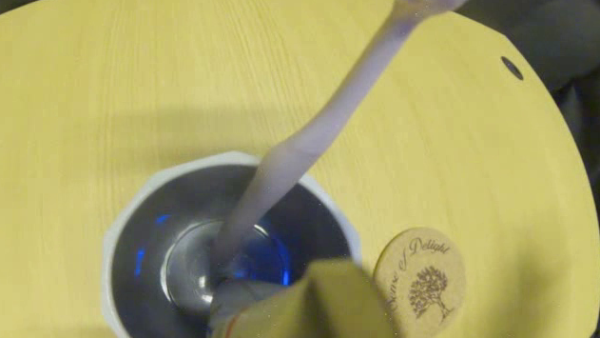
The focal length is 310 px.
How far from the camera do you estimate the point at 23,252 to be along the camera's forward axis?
135 millimetres

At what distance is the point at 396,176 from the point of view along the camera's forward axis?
24.8 centimetres

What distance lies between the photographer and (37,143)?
17.1cm

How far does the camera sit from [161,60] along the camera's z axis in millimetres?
233

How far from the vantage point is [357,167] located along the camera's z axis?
23.9cm

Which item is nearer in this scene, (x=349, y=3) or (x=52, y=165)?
(x=52, y=165)

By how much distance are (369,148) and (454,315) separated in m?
0.182

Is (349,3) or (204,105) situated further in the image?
(349,3)

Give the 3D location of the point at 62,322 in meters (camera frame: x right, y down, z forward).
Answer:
(-0.151, 0.110, 0.125)

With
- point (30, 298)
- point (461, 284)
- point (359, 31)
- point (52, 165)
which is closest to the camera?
point (30, 298)

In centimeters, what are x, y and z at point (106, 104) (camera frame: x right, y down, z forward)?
(-14.8, -6.6, 20.1)

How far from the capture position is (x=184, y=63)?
238mm

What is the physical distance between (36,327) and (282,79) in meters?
0.296

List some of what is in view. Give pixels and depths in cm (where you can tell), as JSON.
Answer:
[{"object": "coaster", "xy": [421, 284], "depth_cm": 21.4}, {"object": "toothbrush", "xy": [320, 130]}, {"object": "cup", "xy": [225, 273], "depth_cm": 13.7}]

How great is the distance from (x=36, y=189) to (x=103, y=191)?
0.058 meters

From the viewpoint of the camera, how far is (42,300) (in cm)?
12.6

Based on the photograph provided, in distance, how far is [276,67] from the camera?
26.1cm

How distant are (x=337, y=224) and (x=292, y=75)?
192mm
